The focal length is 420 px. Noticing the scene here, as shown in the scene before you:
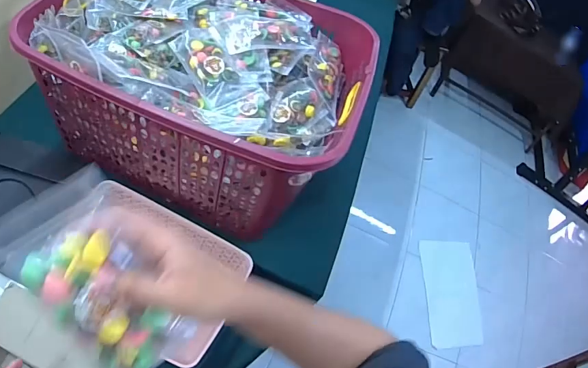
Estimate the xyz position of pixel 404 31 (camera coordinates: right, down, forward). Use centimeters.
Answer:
(66.0, -81.0, 218.0)

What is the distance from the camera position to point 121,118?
56.9 centimetres

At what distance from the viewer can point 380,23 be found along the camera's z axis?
1.460 metres

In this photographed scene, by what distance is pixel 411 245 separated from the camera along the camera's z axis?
1985mm

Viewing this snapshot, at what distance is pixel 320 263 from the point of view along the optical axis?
2.635ft

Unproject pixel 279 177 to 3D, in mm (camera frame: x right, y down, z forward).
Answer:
(-22, -10, 624)

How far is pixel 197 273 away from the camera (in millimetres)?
321

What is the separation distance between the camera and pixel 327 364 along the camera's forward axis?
1.316 ft

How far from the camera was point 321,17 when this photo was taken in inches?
31.73

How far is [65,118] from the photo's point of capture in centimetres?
64.6

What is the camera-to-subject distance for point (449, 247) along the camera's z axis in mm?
2024
